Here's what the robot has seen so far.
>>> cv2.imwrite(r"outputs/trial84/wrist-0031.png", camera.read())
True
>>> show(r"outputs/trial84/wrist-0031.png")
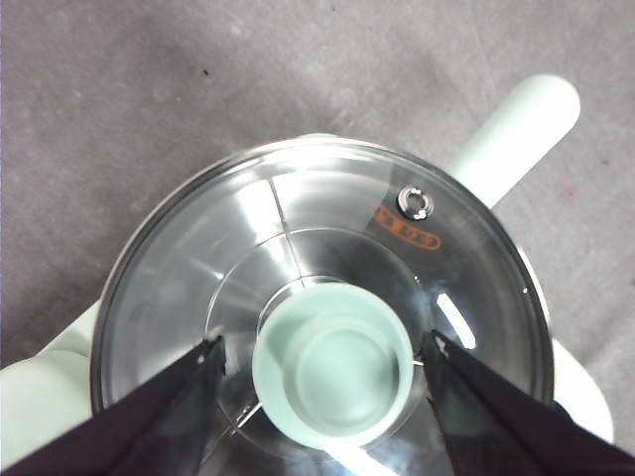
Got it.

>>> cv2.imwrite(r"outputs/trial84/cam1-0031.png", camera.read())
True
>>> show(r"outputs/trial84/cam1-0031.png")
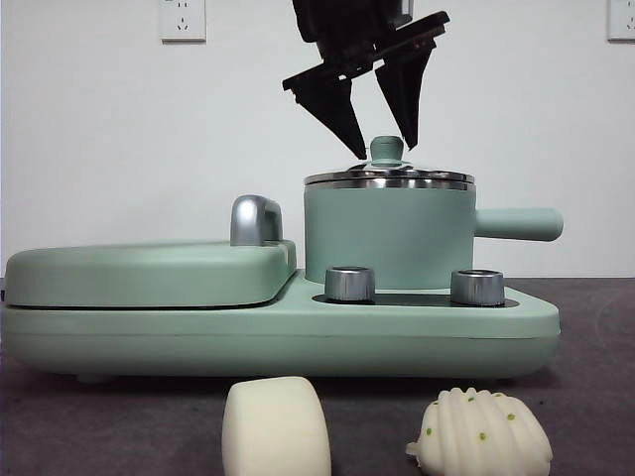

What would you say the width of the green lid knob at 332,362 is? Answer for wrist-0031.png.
4.8cm.

